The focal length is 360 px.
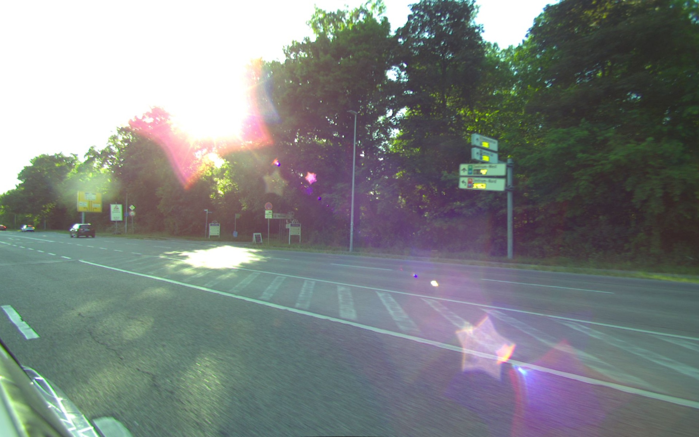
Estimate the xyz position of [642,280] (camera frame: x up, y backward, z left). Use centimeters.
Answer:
(-166, -978, -804)

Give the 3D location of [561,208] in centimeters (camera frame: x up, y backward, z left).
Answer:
(38, -1605, -960)

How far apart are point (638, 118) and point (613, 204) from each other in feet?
11.1

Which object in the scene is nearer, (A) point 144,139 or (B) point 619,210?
(B) point 619,210

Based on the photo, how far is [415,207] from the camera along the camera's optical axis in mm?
23167

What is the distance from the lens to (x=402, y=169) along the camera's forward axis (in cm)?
2210

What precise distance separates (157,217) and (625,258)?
53356mm

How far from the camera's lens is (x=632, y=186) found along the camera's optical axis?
45.0ft

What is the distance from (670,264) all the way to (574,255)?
3.11 m

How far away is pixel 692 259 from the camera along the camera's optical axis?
518 inches

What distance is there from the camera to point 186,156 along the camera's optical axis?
37542 mm

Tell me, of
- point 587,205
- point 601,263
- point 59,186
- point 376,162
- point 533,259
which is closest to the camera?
point 601,263

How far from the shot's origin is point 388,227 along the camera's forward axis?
75.5 ft

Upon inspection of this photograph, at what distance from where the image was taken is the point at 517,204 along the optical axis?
17818 mm

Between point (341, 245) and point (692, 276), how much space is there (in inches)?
711

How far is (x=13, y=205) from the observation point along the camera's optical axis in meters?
79.6

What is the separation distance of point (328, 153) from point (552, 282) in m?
18.9

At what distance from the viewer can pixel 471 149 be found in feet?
66.7

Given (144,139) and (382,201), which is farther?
(144,139)

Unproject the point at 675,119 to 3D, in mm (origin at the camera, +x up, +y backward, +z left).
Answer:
(3878, -14797, -13520)

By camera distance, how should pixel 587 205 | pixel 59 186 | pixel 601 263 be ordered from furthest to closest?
1. pixel 59 186
2. pixel 587 205
3. pixel 601 263

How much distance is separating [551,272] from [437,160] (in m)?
10.1

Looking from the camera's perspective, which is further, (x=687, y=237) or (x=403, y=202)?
(x=403, y=202)
